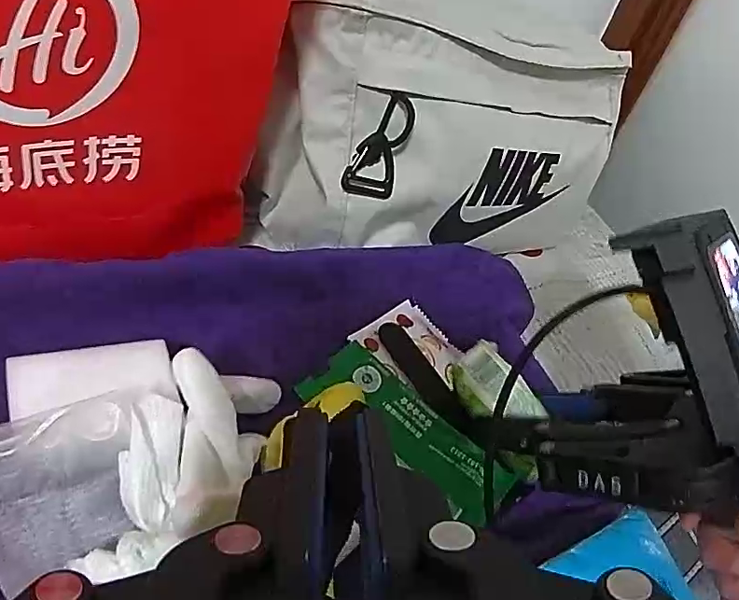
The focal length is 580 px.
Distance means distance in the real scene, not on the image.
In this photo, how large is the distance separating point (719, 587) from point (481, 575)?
22.6 centimetres

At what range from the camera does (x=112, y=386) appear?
0.777ft

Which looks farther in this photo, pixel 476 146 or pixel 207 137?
pixel 476 146

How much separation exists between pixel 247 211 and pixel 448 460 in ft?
0.677

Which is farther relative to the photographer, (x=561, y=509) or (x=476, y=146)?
(x=476, y=146)

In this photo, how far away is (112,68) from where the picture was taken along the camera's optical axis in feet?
0.712

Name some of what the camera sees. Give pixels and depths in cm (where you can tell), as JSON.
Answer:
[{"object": "mesh drawstring bag", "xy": [38, 481]}, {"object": "red paper bag", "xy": [49, 6], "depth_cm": 18.1}, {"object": "towel", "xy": [208, 295], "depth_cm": 31.3}, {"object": "glove", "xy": [188, 453], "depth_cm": 21.9}, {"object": "blue pack", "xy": [617, 556]}]

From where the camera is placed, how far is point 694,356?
0.181 meters

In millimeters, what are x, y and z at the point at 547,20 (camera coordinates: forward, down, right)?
(414, -227, 149)

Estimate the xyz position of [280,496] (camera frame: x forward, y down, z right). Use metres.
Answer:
(0.092, 0.033, -0.015)

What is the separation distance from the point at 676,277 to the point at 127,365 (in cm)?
23.3

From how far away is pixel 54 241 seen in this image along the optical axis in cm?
27.1

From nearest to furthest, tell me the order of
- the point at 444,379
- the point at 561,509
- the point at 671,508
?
the point at 671,508, the point at 561,509, the point at 444,379

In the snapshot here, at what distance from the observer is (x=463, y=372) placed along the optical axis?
305 mm

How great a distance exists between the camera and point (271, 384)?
28.8 centimetres

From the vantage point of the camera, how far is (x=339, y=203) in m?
0.341

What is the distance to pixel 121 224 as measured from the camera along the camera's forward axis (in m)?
0.284

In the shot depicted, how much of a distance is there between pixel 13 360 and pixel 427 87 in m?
0.274
